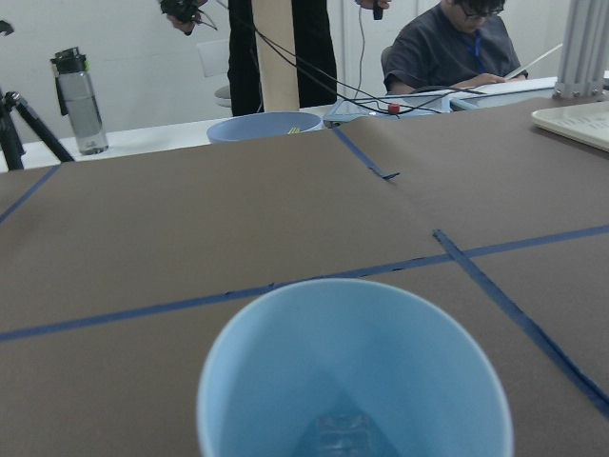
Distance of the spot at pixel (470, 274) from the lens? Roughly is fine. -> 31 cm
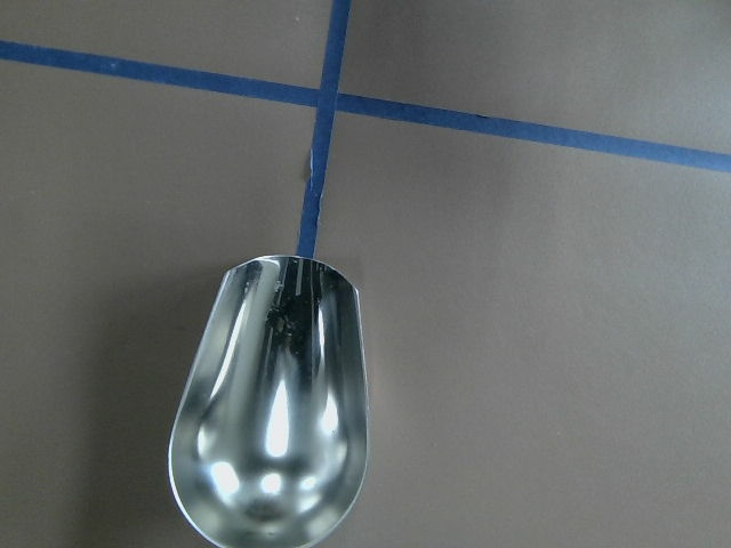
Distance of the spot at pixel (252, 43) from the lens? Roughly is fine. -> 29 cm
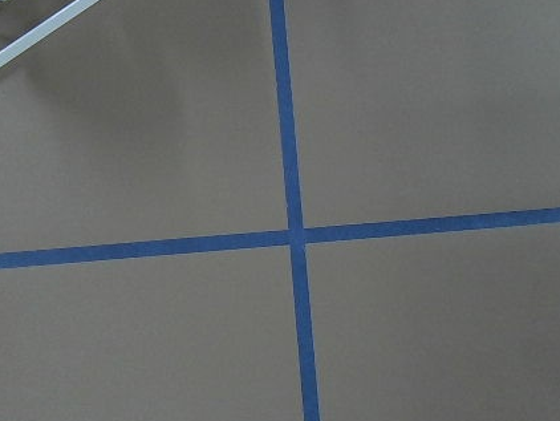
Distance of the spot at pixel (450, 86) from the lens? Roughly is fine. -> 41 cm
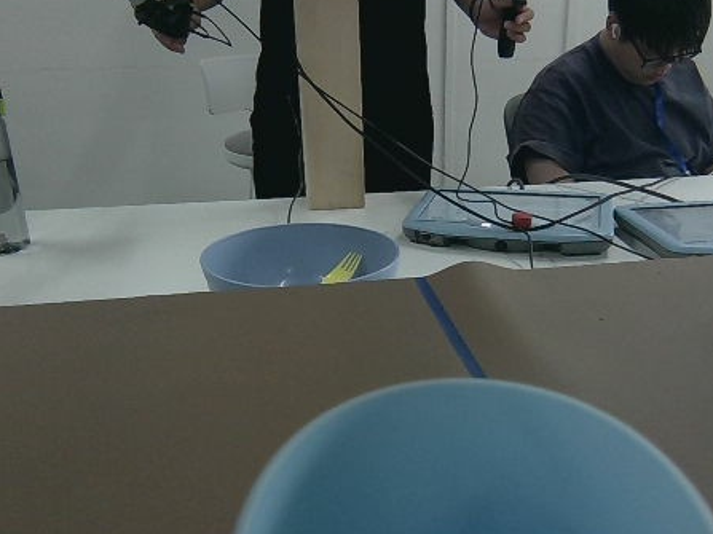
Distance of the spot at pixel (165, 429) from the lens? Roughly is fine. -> 44 cm
